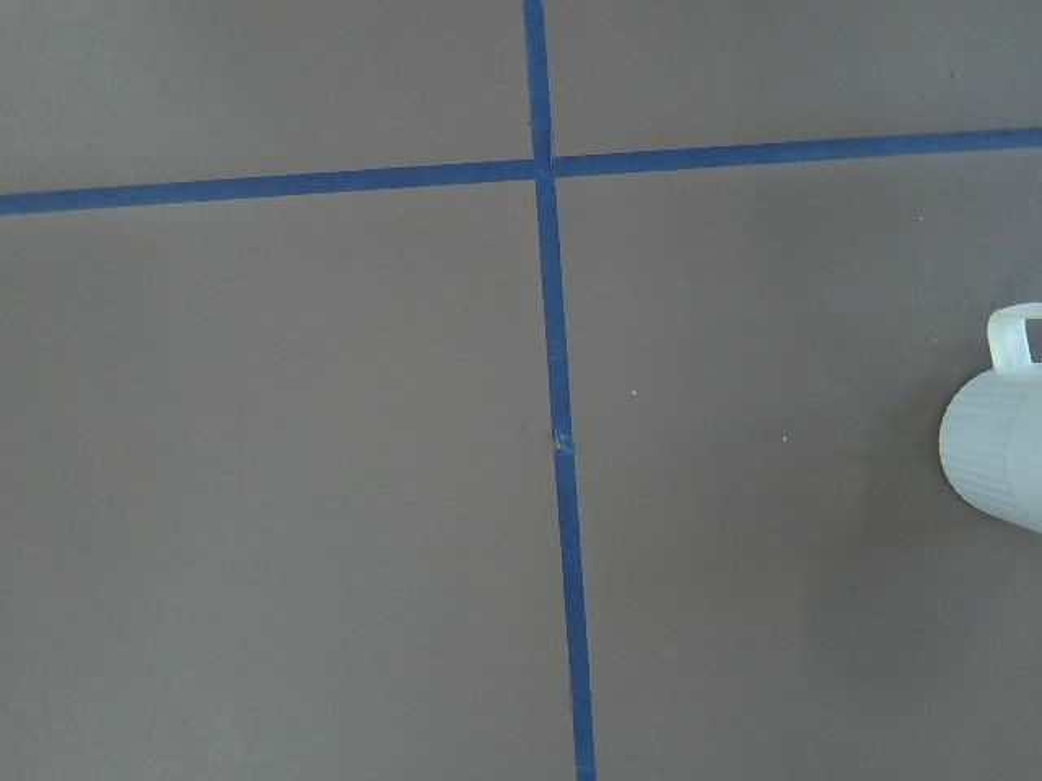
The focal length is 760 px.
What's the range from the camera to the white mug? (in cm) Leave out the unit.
33.7
